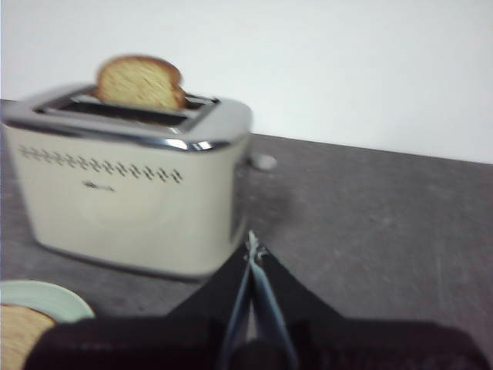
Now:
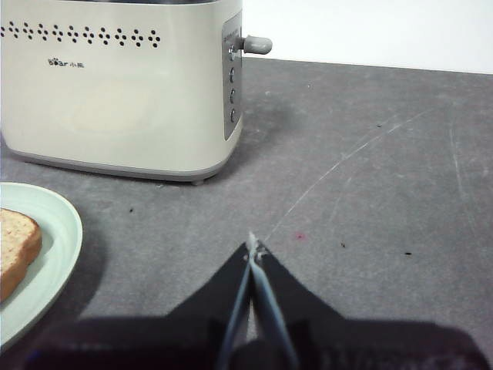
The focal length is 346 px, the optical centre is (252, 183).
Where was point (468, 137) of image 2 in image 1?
[452, 237]
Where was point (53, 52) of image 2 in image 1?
[91, 178]
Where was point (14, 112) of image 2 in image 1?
[48, 215]
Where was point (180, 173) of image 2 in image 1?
[188, 274]
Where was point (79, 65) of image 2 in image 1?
[111, 189]
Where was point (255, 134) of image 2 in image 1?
[257, 225]
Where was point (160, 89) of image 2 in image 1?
[177, 210]
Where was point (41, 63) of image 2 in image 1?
[79, 185]
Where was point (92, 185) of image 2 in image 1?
[108, 279]
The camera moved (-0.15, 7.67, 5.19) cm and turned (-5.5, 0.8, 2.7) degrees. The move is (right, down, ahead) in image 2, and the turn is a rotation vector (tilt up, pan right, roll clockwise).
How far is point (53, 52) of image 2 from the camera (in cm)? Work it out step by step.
Match in image 1: (91, 178)
Lens distortion: small
Without the rotation = (91, 178) rotated by (5.5, -0.8, -2.7) degrees = (83, 152)
Shift in y = 152 − 52 = 100 px
Pixels from centre = 152 − 183 = -31 px
Depth = (focal length × move down − pixels from centre × move ahead) ÷ shift = (346 × 7.67 − (-31) × 5.19) ÷ 100 = (2653.82 − (-160.89)) ÷ 100 = 2814.71 ÷ 100 = 28.1 cm
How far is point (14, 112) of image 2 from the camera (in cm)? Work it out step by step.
Match in image 1: (48, 215)
Lens distortion: small
Without the rotation = (48, 215) rotated by (5.5, -0.8, -2.7) degrees = (44, 192)
Shift in y = 192 − 112 = 80 px
Pixels from centre = 192 − 183 = 9 px
Depth = (focal length × move down − pixels from centre × move ahead) ÷ shift = (346 × 7.67 − 9 × 5.19) ÷ 80 = (2653.82 − 46.71) ÷ 80 = 2607.11 ÷ 80 = 32.6 cm
